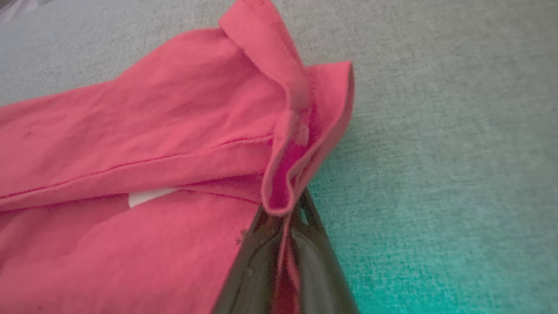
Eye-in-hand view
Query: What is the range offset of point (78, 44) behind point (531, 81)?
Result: 0.090 metres
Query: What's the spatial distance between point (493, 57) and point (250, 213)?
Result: 0.120 metres
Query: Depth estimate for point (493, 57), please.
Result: 0.108 metres
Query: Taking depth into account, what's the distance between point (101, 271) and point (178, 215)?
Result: 0.033 metres
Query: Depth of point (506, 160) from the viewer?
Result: 0.090 metres
